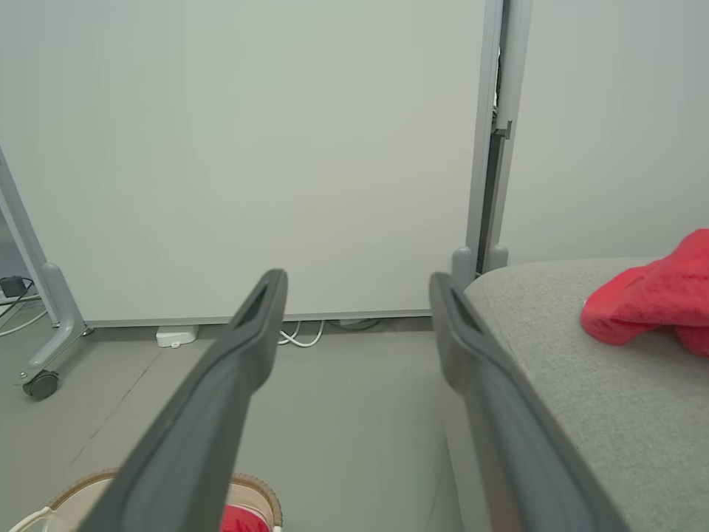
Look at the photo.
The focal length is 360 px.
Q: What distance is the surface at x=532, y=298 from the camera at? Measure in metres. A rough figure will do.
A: 0.40 m.
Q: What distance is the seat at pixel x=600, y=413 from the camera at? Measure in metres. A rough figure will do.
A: 0.26 m.
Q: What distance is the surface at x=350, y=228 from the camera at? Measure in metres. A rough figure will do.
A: 0.77 m.
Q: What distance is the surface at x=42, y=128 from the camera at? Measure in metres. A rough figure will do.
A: 0.70 m.
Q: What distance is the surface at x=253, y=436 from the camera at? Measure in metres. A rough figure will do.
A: 0.67 m.
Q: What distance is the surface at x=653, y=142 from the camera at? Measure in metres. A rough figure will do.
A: 0.67 m.
